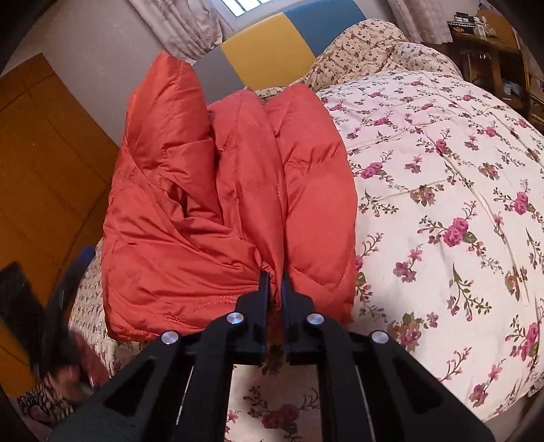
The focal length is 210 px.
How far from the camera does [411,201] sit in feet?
0.53

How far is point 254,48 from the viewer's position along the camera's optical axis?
755 mm

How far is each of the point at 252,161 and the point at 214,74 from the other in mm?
1076

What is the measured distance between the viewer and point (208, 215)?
154 millimetres

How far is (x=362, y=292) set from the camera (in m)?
0.14

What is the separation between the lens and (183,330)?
0.12 m

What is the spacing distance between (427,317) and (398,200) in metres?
0.11

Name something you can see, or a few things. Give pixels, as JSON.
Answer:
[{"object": "flowery bed cover", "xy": [459, 190]}]

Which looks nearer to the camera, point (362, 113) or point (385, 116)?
point (385, 116)

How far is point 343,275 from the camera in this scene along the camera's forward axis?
5.27 inches

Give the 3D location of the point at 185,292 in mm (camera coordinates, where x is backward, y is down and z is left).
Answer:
(-128, 44, 58)

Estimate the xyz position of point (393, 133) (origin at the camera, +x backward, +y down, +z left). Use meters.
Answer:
(-0.228, -0.128, -0.166)

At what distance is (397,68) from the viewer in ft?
1.88

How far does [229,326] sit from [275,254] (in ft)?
0.21

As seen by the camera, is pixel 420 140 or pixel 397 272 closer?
pixel 397 272

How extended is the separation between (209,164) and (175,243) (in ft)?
0.23

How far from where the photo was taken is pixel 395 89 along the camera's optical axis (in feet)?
0.95

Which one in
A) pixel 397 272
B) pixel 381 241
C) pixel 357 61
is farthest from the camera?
pixel 357 61
